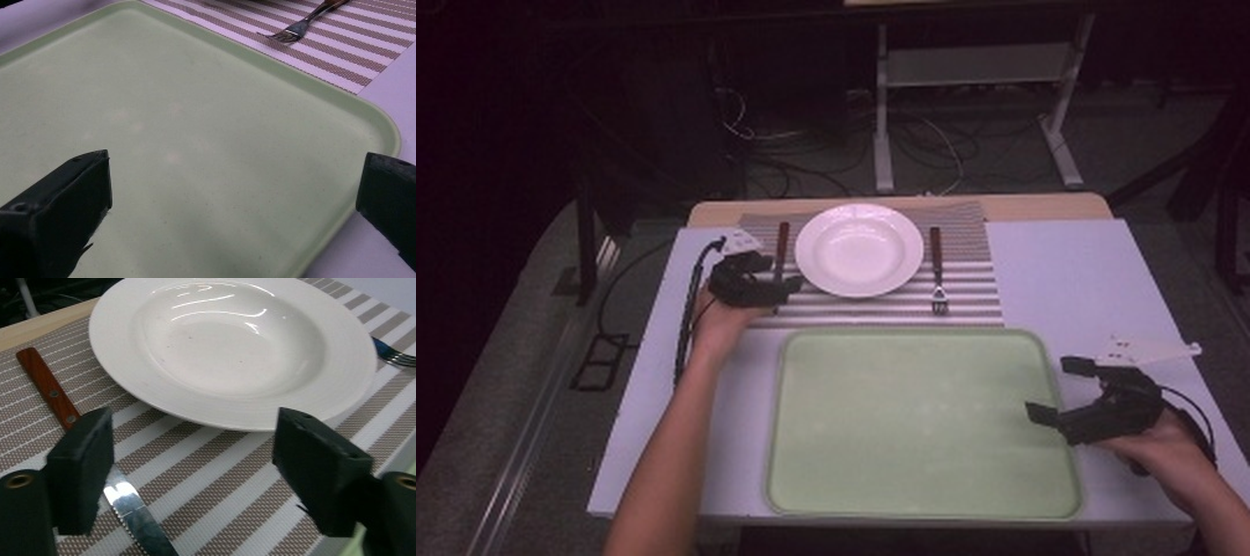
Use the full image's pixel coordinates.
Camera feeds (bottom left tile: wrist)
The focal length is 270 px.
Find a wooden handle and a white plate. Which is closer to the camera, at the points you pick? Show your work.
Wooden handle: pixel (47, 386), depth: about 19.2 cm
White plate: pixel (231, 339), depth: about 23.6 cm
Comparison: 19.2 < 23.6
Answer: wooden handle
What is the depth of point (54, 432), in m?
0.177
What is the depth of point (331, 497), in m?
0.071
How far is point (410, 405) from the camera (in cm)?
20.5
